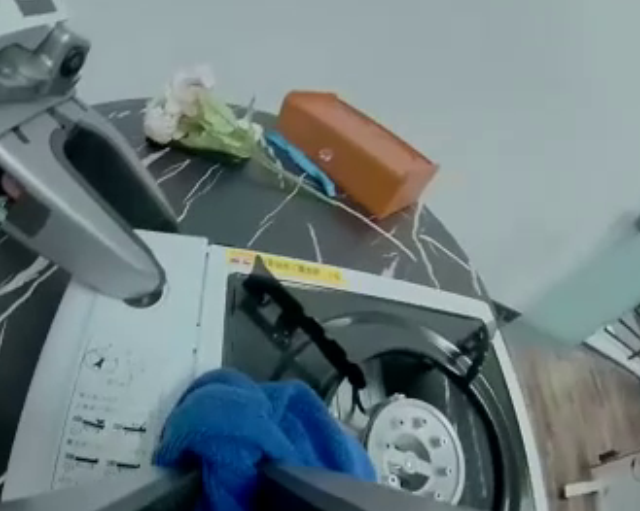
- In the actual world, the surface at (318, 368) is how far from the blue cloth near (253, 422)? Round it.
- approx 6 cm
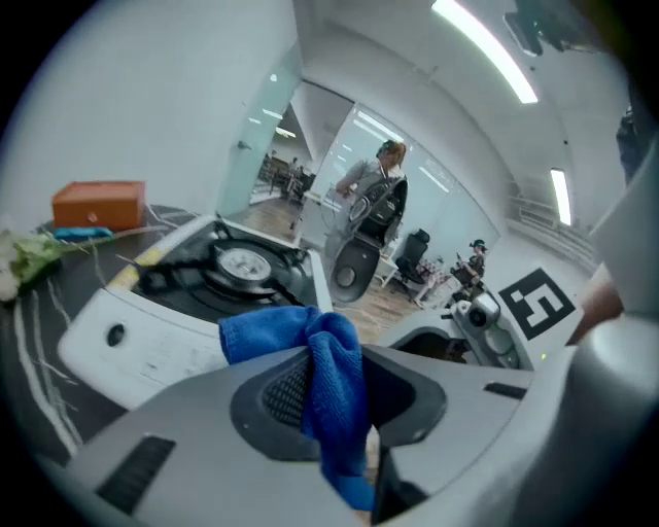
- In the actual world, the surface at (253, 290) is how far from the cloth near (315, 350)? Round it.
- approx 12 cm
